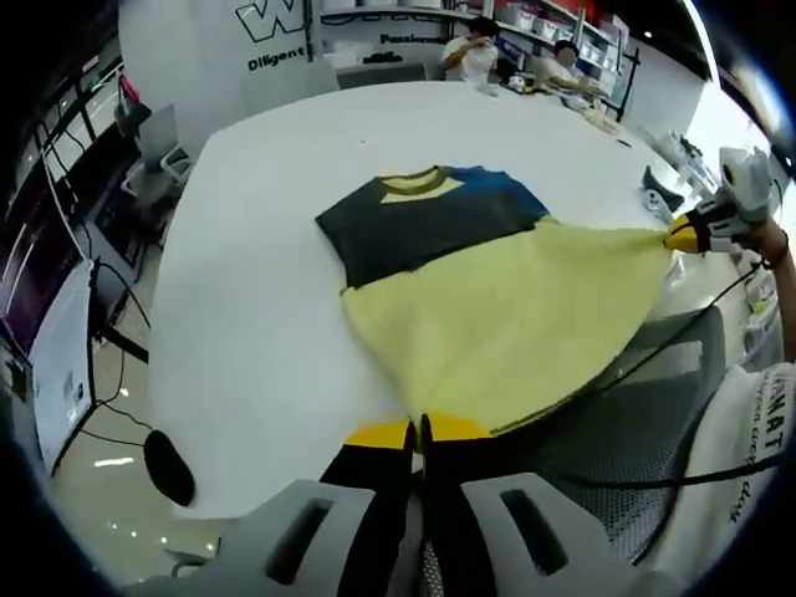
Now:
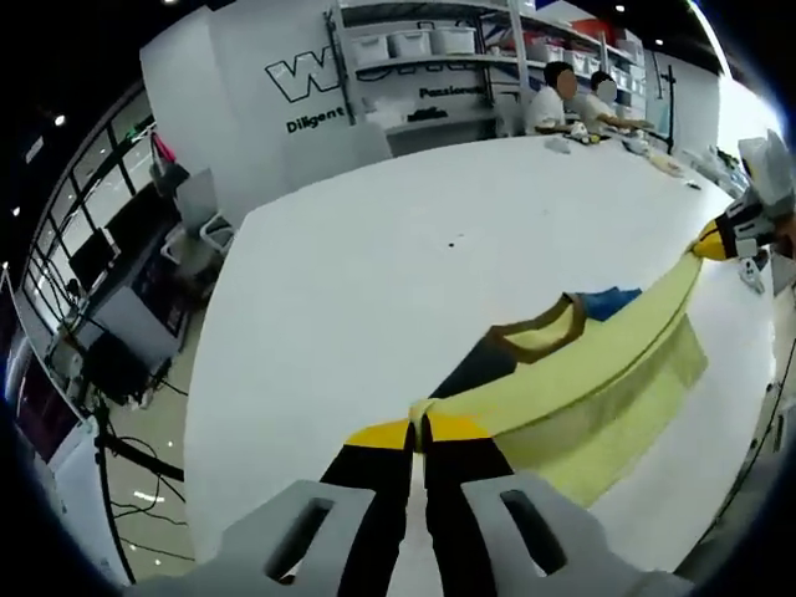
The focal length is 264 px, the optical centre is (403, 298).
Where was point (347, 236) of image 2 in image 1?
[292, 139]
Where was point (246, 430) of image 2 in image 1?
[208, 249]
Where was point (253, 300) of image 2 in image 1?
[219, 182]
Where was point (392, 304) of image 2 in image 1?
[316, 170]
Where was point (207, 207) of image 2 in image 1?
[166, 143]
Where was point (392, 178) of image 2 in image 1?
[334, 104]
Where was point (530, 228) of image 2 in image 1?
[427, 133]
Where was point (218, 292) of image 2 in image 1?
[189, 185]
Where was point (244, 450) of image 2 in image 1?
[205, 261]
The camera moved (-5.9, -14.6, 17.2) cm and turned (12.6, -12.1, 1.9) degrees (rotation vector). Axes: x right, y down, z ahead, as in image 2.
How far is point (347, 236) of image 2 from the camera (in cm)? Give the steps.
In image 1: (292, 139)
Lens distortion: too large to triangulate
Depth by eye ~ 49.8 cm
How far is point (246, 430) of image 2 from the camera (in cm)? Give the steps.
In image 1: (208, 249)
Lens distortion: too large to triangulate
Depth by eye ~ 24.7 cm
